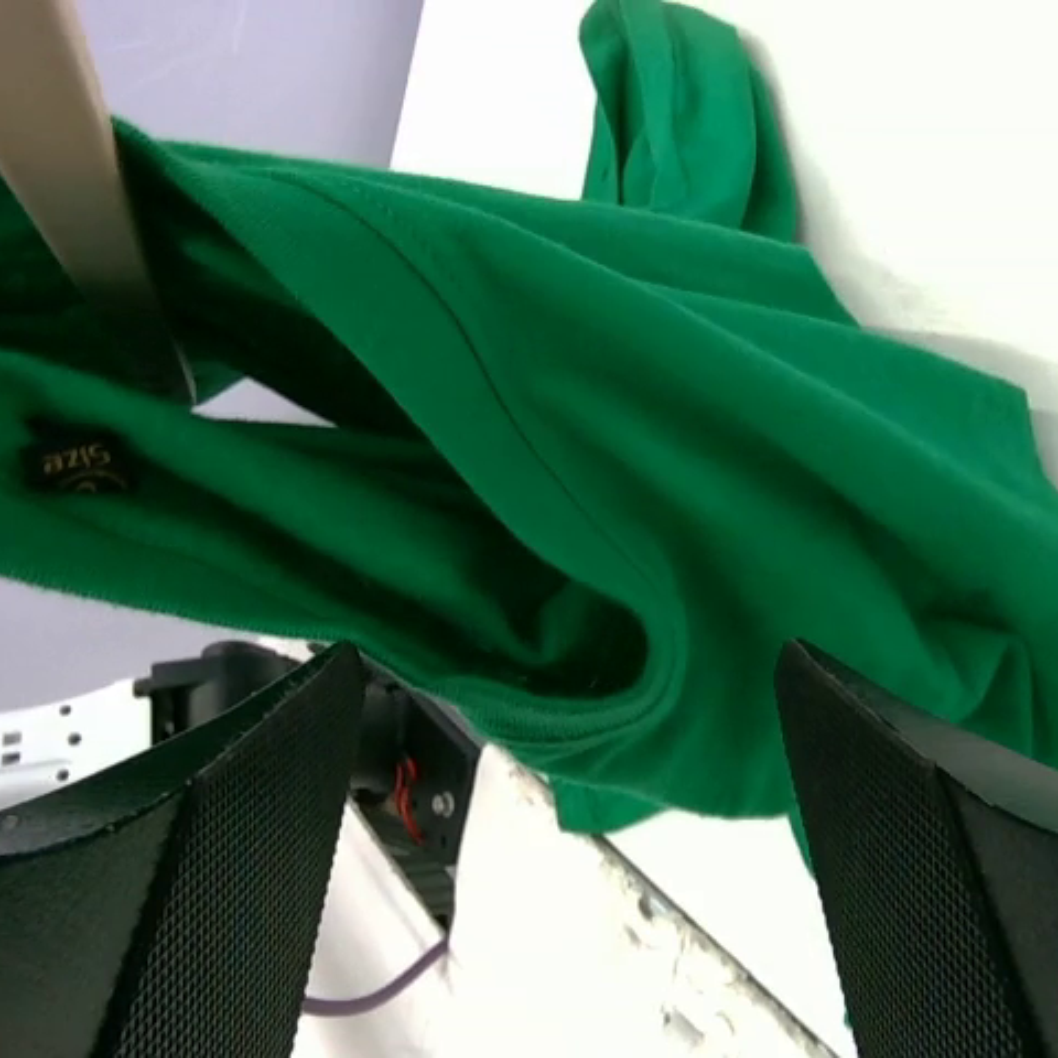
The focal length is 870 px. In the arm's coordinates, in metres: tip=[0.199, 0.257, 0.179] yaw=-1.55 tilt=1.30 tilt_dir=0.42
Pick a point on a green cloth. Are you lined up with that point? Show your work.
Green cloth: pixel (622, 461)
Going straight down, the gripper lands at: (868, 666)
Gap right in the image ≈ -0.002 m
Gap up in the image ≈ 0.036 m
Image right, in the arm's axes = (cos(yaw), sin(yaw)) = (cos(-1.55), sin(-1.55)) = (0.021, -1.000)
Image up, in the arm's axes = (-sin(yaw), cos(yaw)) = (1.000, 0.021)
Move = gap right × image right + gap up × image up = -0.002 × (0.021, -1.000) + 0.036 × (1.000, 0.021) = (0.036, 0.003) m
New position = tip + move = (0.199, 0.257) + (0.036, 0.003) = (0.235, 0.260) m
Length of the move = √(0.036² + 0.003²) = 0.036 m
Lined up (within 0.02 m)? 0.036 ≥ 0.02, so no
